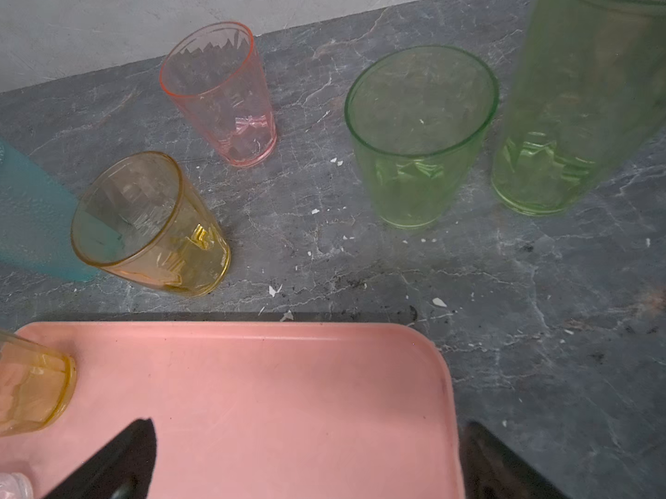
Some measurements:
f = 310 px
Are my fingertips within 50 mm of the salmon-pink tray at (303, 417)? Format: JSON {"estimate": false}
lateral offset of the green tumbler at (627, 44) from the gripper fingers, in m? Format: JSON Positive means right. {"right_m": 0.122}
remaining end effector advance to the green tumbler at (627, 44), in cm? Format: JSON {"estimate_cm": 7.5}
